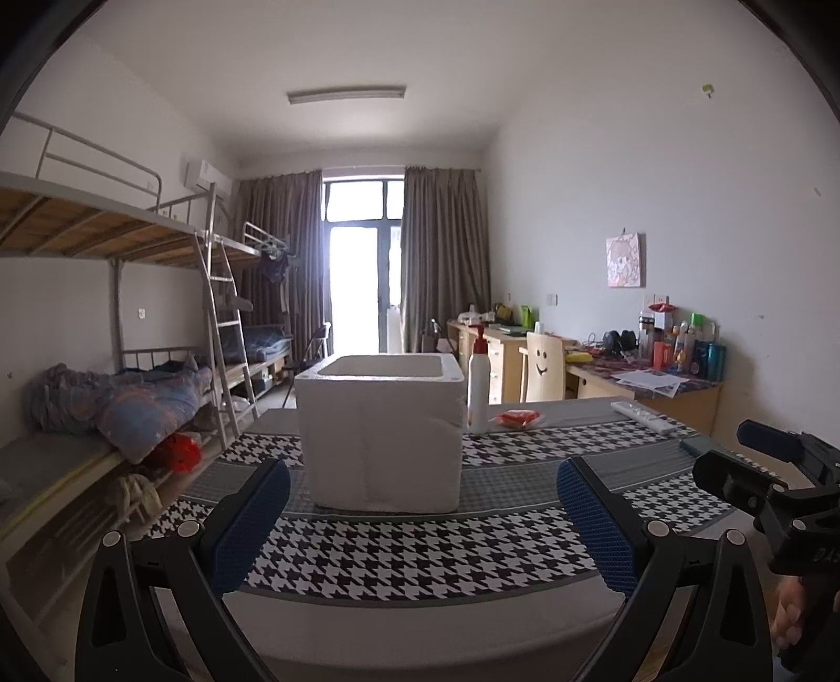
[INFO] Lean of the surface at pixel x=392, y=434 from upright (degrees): 0
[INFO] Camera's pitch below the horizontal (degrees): 8
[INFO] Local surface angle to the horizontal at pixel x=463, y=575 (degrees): 0
